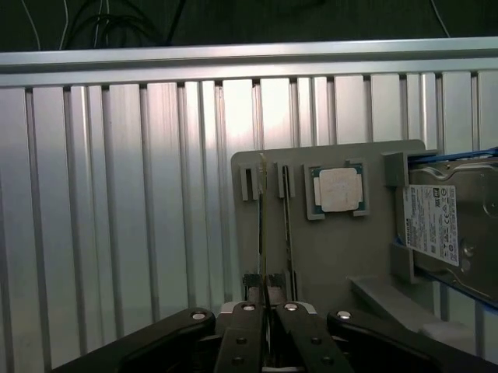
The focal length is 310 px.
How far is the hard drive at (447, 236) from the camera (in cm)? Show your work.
Real size ≈ 9.8 cm
Opposite edges: (447, 162), (447, 283)
Size in the image = 283 − 162 = 121 px
Depth = focal length × real size / size in the image = 310 × 9.8 / 121 = 25.1 cm
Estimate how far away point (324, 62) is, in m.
0.324
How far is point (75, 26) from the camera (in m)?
1.152
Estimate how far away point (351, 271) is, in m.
0.321
